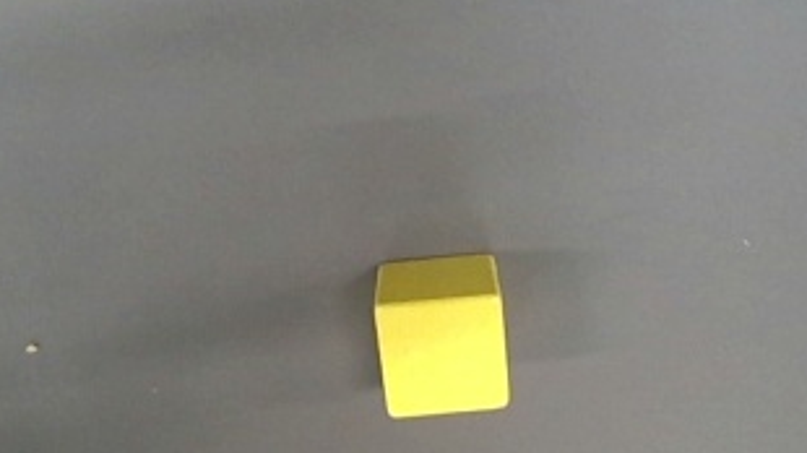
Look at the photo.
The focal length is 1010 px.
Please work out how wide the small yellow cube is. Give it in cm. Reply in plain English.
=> The true width of the small yellow cube is 5.1cm.
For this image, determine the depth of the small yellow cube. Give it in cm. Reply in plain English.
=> The small yellow cube has a depth from the camera of 39.2cm.
